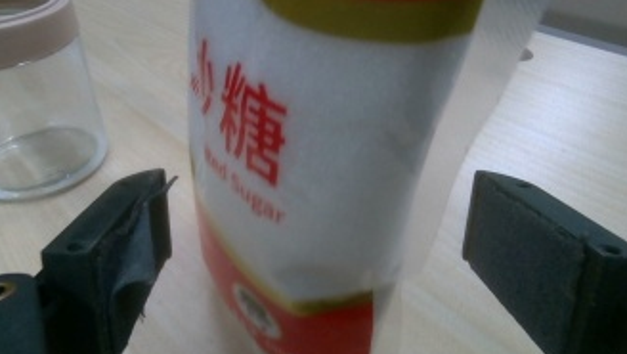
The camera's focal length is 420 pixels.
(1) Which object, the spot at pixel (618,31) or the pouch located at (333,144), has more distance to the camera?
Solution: the spot at pixel (618,31)
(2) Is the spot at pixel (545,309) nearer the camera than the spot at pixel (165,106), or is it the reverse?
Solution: the spot at pixel (545,309)
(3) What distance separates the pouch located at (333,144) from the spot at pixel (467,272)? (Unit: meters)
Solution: 0.146 m
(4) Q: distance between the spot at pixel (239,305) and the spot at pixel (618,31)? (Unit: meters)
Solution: 1.377 m
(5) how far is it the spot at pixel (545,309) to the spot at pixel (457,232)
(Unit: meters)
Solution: 0.150 m
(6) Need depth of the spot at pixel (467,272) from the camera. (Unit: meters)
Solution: 0.204 m
